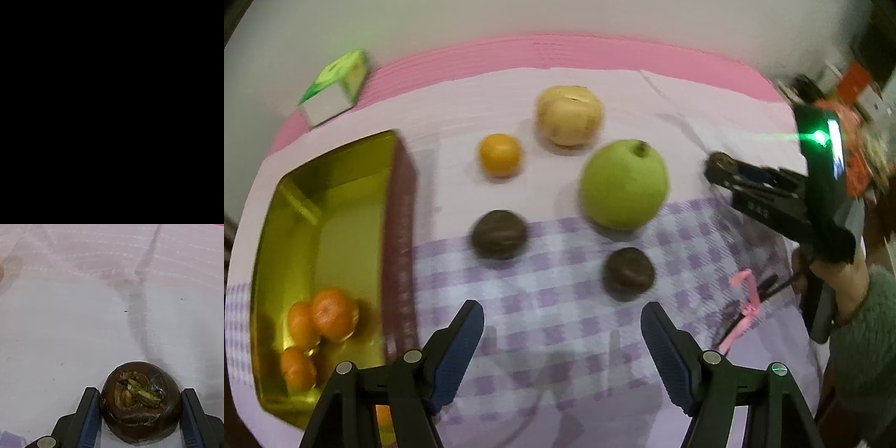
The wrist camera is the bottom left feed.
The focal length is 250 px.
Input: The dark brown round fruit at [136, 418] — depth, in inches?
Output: 4.0
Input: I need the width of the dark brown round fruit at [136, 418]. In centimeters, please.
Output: 3.5
